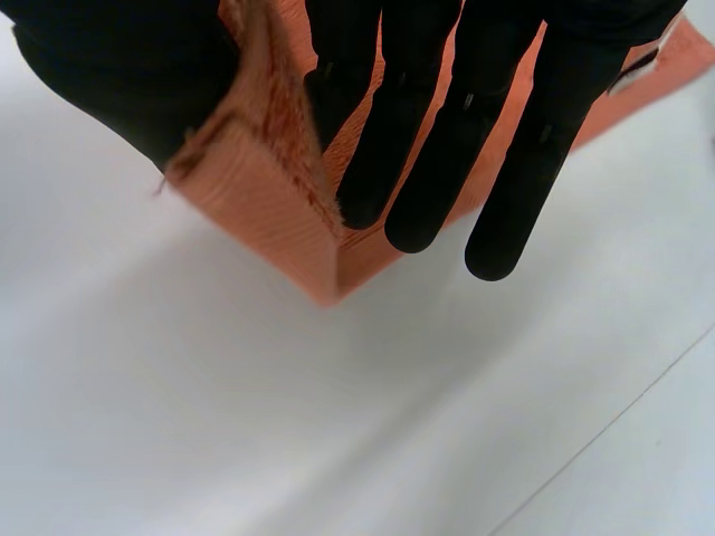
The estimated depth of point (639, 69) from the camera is 24 centimetres.
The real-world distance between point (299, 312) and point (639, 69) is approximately 22 centimetres.
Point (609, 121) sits 23 centimetres from the camera.
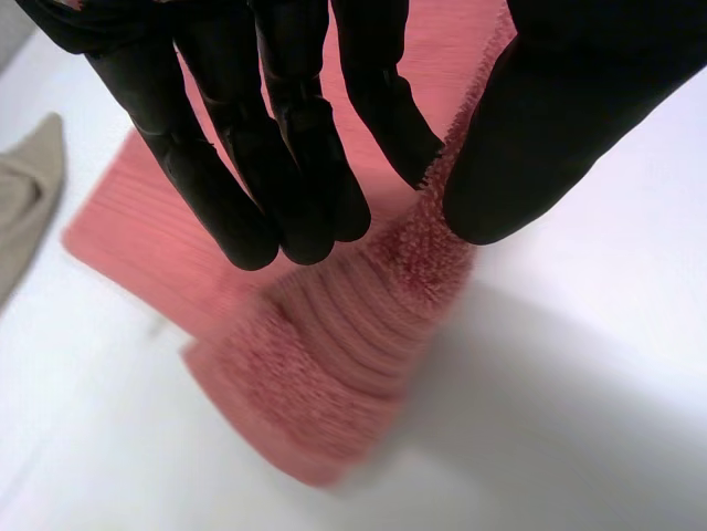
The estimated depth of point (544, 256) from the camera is 18 centimetres.
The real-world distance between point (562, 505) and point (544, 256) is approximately 9 centimetres.
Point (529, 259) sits 18 centimetres from the camera.
